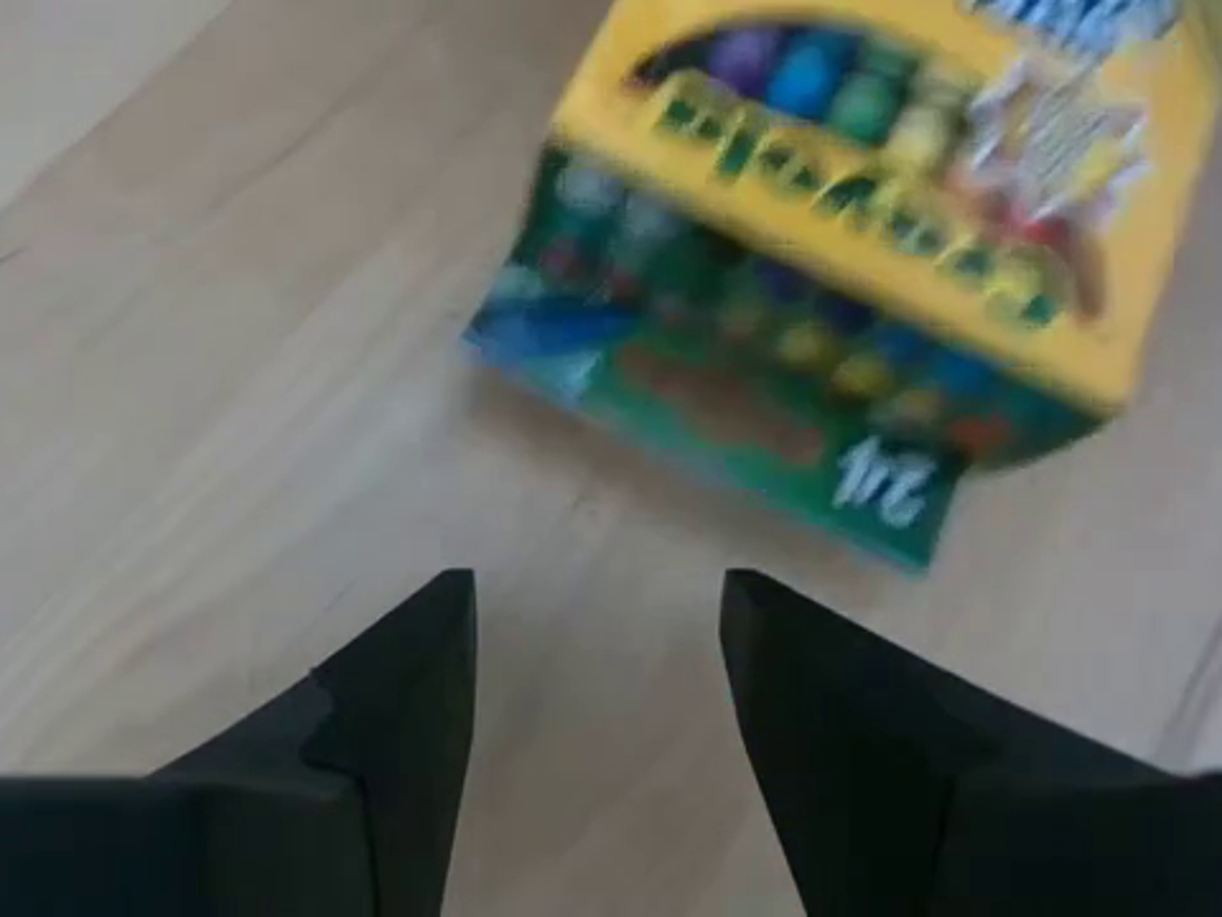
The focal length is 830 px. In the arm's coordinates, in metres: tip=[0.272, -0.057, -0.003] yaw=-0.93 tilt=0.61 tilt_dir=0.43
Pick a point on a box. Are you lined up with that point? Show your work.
Box: at (836, 271)
Spot straight below the gripper: (589, 614)
Error right in the image ≈ 0.020 m
Error up in the image ≈ 0.035 m
Image right, in the arm's axes = (cos(yaw), sin(yaw)) = (cos(-0.93), sin(-0.93)) = (0.598, -0.802)
Image up, in the arm's axes = (-sin(yaw), cos(yaw)) = (0.802, 0.598)
Move = error right × image right + error up × image up = 0.020 × (0.598, -0.802) + 0.035 × (0.802, 0.598) = (0.040, 0.005) m
Goal = tip + move = (0.272, -0.057) + (0.040, 0.005) = (0.312, -0.052) m
Length of the move = √(0.040² + 0.005²) = 0.040 m
Lined up (within 0.02 m)? 0.040 ≥ 0.02, so no
